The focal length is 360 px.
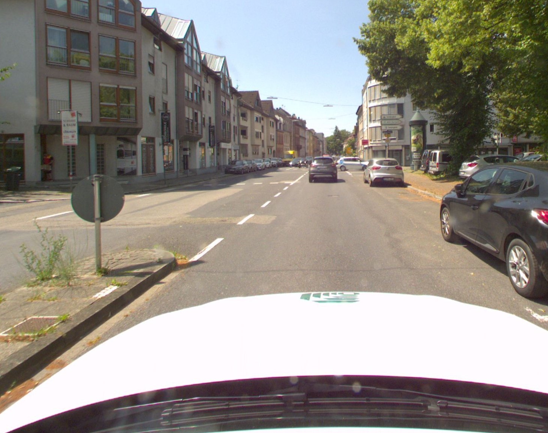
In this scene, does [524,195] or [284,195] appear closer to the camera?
[524,195]

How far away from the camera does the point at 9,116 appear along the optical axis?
20.8 metres

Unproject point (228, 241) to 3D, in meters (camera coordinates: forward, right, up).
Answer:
(6.98, -0.78, -0.42)

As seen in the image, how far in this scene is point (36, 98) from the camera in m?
20.1

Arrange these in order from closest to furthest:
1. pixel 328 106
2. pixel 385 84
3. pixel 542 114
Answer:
pixel 542 114 < pixel 385 84 < pixel 328 106

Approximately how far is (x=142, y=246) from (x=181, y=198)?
8584 mm

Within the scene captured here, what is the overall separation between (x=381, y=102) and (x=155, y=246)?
4411 cm

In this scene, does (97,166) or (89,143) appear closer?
(89,143)

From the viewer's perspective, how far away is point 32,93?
20.4m

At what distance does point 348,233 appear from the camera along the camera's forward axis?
7.42m

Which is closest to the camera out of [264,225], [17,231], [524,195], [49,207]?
[524,195]

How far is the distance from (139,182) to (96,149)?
10.3ft

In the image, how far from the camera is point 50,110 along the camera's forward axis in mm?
20100

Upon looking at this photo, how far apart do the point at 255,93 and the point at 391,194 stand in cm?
5246

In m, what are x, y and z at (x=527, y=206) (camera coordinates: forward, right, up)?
(3.59, 2.72, 0.09)

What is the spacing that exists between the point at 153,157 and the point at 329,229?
70.4ft

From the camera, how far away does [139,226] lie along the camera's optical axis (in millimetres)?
9283

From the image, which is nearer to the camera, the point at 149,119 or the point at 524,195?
the point at 524,195

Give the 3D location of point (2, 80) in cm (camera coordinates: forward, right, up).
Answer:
(2046, -1416, 721)

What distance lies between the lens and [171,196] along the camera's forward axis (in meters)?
16.6

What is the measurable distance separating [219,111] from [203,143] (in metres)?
5.74

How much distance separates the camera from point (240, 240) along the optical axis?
23.5 ft

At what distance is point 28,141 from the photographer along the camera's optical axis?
68.5 ft
